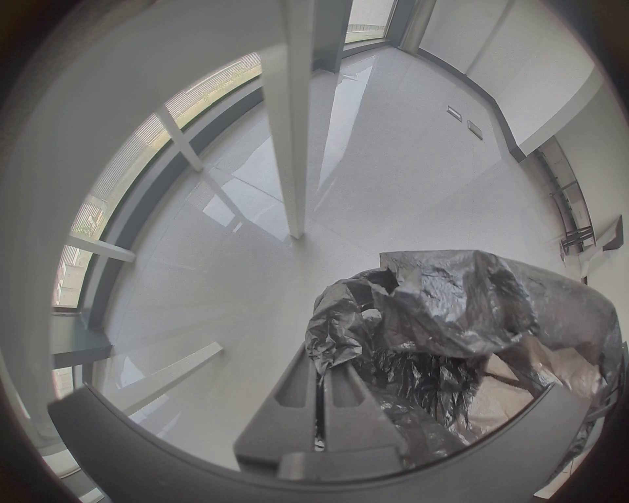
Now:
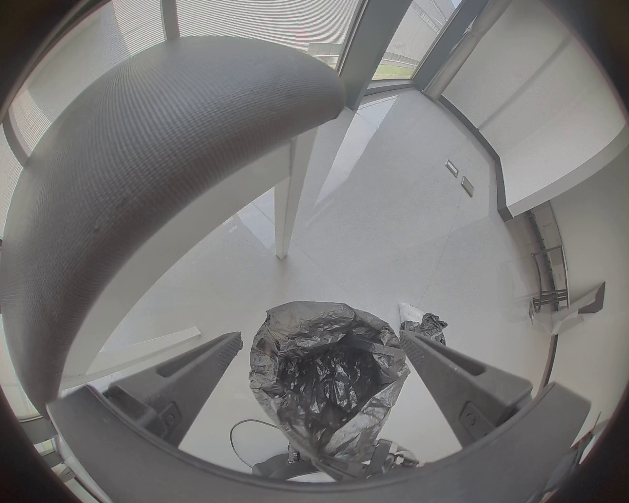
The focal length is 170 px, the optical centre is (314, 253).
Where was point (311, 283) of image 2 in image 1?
[341, 260]
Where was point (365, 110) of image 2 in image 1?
[347, 71]
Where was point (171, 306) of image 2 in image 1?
[185, 324]
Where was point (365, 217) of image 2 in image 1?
[382, 174]
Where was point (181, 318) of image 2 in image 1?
[199, 335]
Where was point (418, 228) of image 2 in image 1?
[442, 177]
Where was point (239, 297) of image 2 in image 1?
[259, 296]
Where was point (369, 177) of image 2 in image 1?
[374, 132]
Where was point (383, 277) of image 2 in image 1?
[420, 237]
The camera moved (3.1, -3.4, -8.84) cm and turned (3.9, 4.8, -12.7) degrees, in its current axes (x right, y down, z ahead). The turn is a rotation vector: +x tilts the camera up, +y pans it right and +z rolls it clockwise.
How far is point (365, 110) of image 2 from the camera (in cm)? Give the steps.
In image 1: (347, 71)
Lens distortion: too large to triangulate
Depth by eye ≈ 81.1 cm
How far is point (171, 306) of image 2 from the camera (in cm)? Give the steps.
In image 1: (185, 324)
Lens distortion: too large to triangulate
Depth by eye ≈ 38.5 cm
